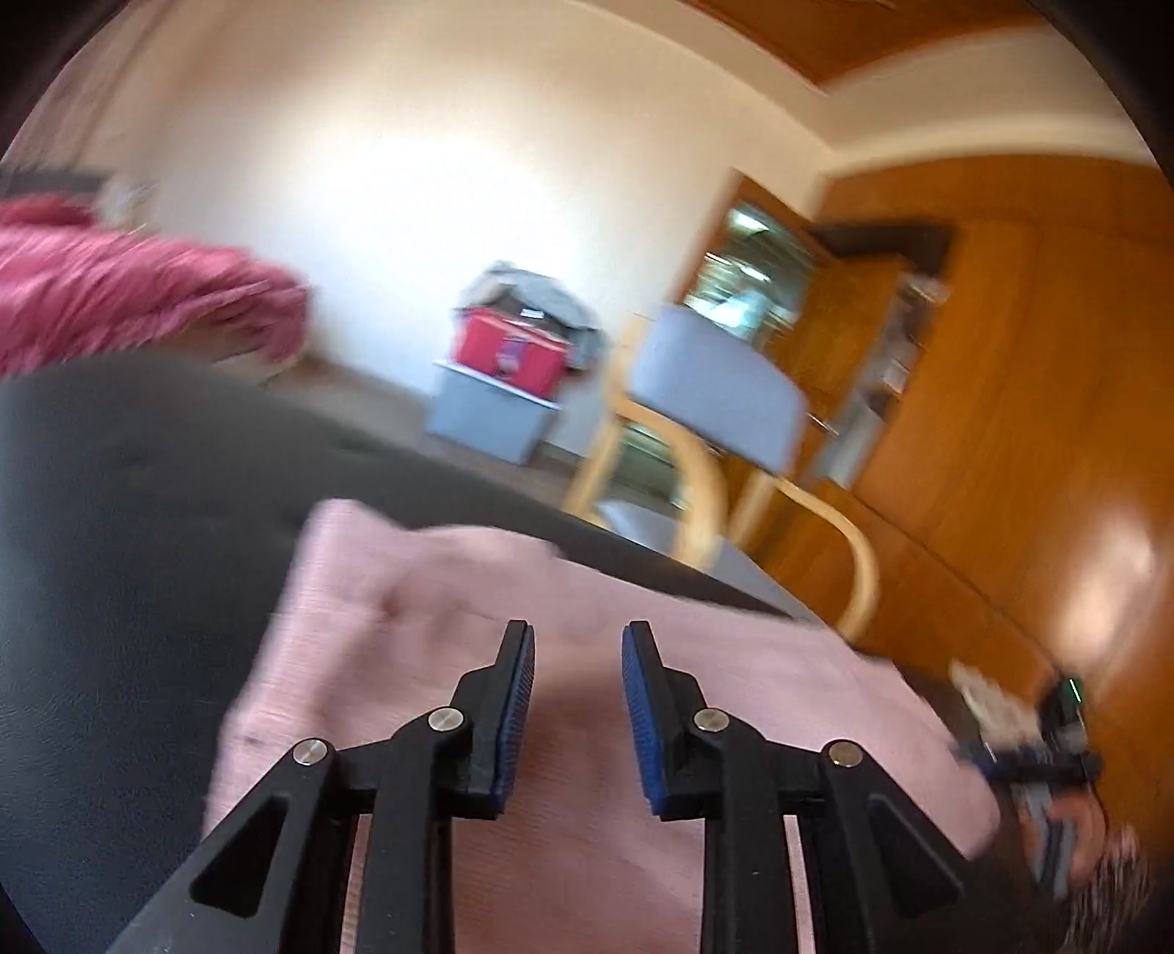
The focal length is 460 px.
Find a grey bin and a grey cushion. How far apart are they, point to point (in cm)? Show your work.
Grey bin: pixel (478, 412), depth ≈ 203.6 cm
Grey cushion: pixel (637, 525), depth ≈ 81.4 cm
Gap in the image plane ≈ 74.6 cm
Depth gap = 203.6 − 81.4 = 122.2 cm
Total distance = √(gap in the image plane² + depth gap²) = √(74.6² + 122.2²) = 143.2 cm
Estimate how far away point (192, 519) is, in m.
0.19
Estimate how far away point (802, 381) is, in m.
2.24
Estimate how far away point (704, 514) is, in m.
0.54
